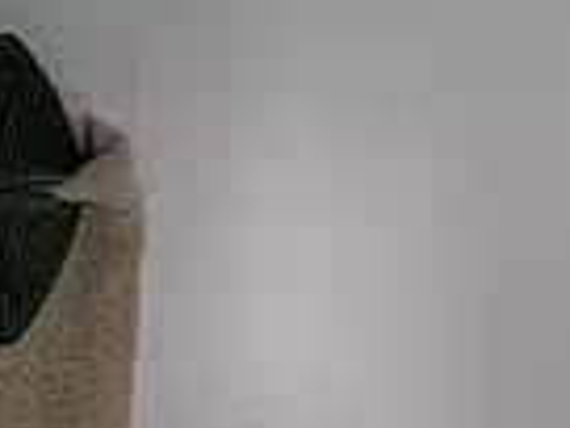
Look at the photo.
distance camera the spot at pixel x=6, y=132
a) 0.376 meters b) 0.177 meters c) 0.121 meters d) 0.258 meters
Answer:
b) 0.177 meters
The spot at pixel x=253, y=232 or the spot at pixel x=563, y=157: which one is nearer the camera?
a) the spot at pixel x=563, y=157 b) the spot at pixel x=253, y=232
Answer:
b) the spot at pixel x=253, y=232
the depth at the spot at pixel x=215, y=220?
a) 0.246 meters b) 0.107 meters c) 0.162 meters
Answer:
a) 0.246 meters
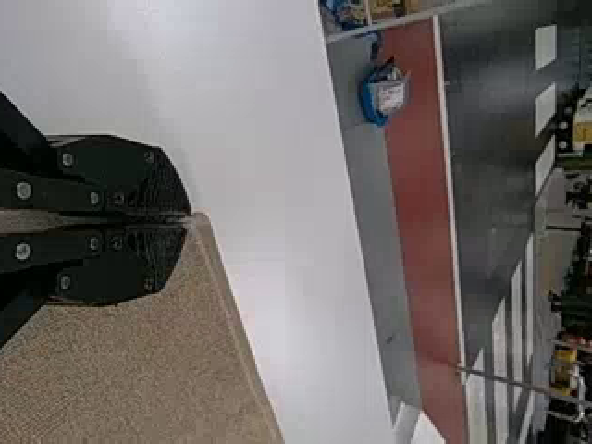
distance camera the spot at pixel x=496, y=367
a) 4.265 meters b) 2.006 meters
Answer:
a) 4.265 meters
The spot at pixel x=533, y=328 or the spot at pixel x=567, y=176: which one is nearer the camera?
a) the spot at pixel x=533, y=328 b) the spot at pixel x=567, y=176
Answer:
a) the spot at pixel x=533, y=328
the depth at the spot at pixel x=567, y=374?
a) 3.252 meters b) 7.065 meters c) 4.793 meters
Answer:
b) 7.065 meters
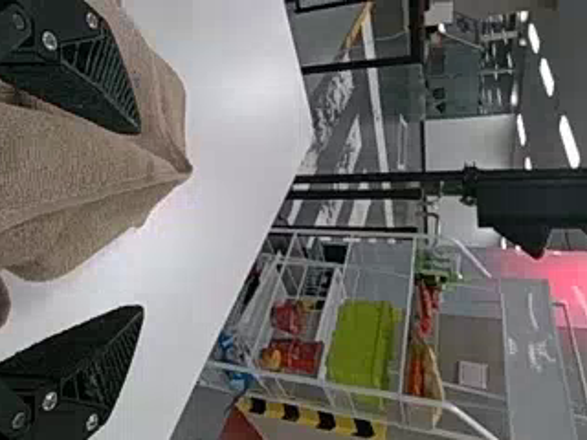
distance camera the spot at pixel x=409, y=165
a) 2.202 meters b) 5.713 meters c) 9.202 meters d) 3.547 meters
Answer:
c) 9.202 meters
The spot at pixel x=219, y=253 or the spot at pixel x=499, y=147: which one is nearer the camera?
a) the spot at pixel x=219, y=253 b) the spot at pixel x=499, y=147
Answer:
a) the spot at pixel x=219, y=253
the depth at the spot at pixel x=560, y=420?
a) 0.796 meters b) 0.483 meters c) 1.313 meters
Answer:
c) 1.313 meters
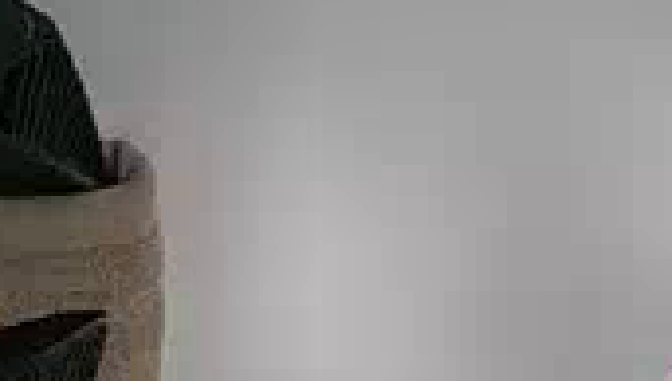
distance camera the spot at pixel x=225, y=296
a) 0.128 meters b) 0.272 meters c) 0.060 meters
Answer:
b) 0.272 meters
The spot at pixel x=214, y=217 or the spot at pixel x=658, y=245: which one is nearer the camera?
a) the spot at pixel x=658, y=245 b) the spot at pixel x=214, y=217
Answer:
b) the spot at pixel x=214, y=217
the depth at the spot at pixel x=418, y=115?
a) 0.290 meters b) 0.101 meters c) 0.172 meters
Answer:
a) 0.290 meters
